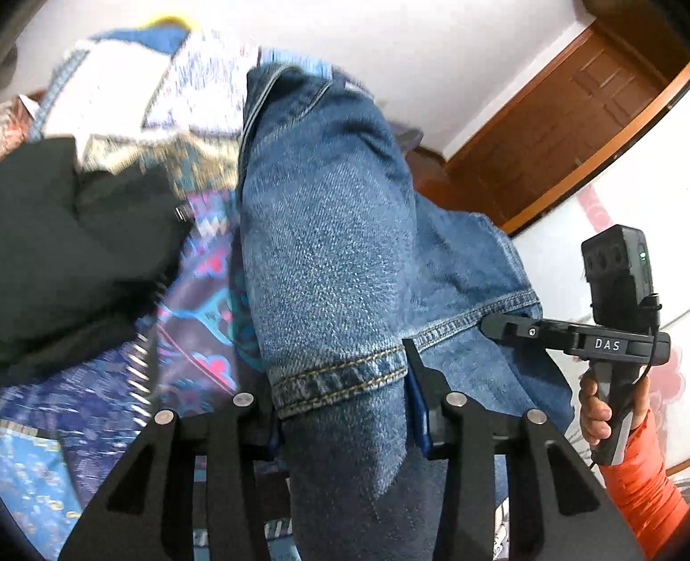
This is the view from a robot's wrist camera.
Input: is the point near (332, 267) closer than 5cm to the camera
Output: No
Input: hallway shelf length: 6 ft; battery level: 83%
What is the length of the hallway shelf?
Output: The hallway shelf is 6 ft long.
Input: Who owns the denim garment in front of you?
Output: I can't tell who owns it from a photo.
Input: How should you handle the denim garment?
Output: Grip a thick fold of the fabric firmly and lift it slowly so it doesn't snag or drag the other cloth along.
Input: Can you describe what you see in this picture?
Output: A black gripper is around a piece of blue denim clothing above colourful patterned fabric, with a black cloth to the left, a hand in an orange sleeve holding a black device marked DAS to the right, and a brown door in the background.
